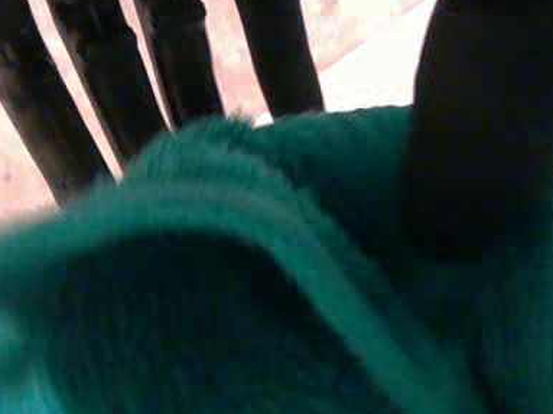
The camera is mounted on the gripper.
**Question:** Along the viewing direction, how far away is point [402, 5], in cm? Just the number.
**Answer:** 74.0

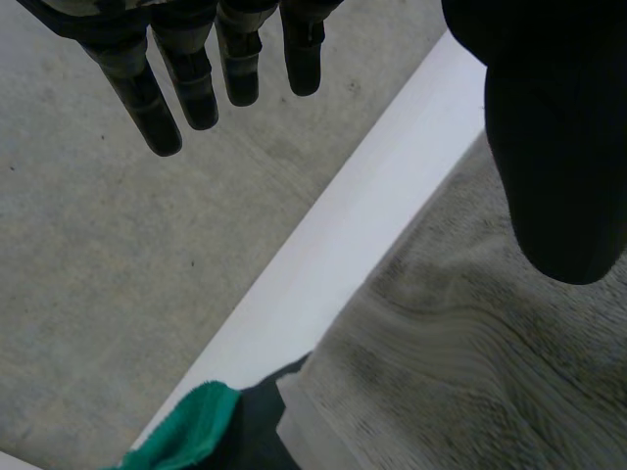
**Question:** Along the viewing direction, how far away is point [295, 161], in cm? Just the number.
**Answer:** 66.5

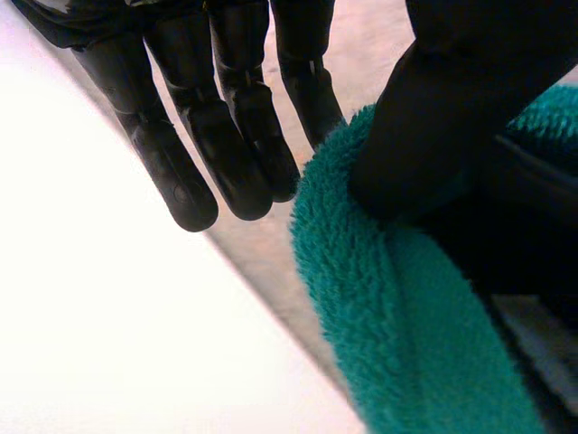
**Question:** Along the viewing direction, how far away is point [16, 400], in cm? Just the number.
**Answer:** 60.5

